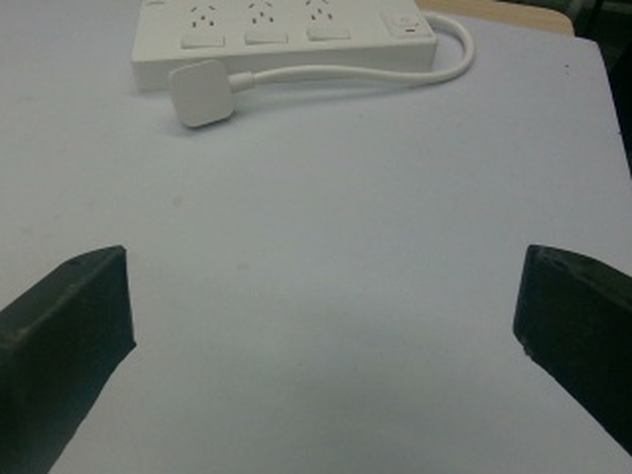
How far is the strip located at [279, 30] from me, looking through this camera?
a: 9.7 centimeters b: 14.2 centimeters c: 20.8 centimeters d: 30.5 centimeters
d
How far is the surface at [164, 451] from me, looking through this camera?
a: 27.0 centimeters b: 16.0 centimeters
b
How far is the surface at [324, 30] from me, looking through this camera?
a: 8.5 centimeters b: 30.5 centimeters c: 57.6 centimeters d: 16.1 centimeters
b
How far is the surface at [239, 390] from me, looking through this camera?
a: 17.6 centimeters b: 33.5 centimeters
a
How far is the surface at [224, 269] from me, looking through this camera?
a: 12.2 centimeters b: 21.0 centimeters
b
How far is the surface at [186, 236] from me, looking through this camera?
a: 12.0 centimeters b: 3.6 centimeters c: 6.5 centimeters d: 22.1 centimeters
d
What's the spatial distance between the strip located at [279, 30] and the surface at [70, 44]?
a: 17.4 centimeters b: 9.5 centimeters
a
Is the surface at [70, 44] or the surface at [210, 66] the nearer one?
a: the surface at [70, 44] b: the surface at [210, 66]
b
